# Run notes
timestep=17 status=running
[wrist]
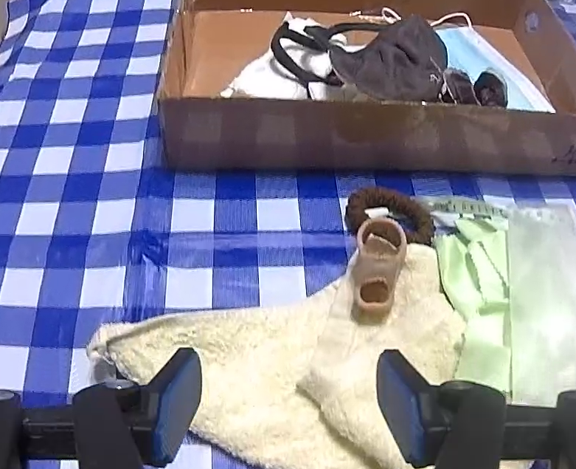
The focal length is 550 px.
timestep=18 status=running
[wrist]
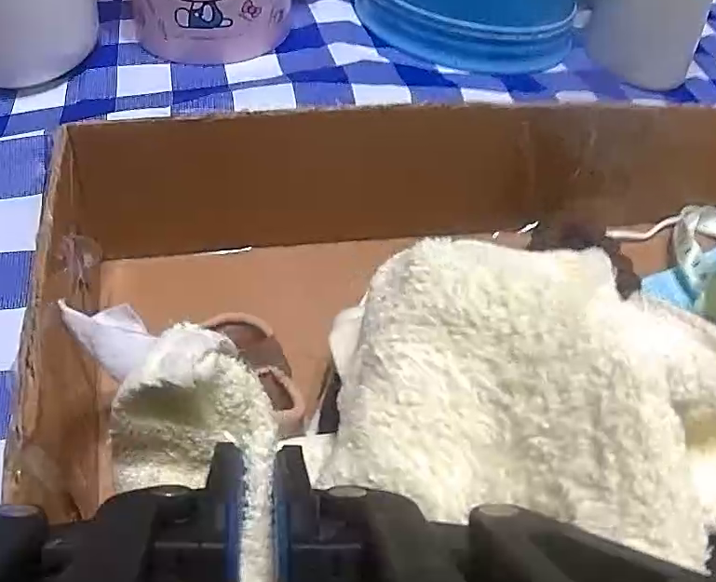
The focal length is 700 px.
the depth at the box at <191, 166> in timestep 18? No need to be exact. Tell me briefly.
Close to 22 centimeters.
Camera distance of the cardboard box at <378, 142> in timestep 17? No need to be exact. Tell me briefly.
37 centimeters.
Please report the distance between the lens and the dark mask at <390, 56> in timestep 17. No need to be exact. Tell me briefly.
38 centimeters from the camera.
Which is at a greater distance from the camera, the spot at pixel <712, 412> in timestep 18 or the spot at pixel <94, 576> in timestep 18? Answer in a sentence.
I think the spot at pixel <712, 412> in timestep 18.
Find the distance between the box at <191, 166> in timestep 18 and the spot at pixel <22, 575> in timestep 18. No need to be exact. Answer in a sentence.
The distance is about 16 centimeters.
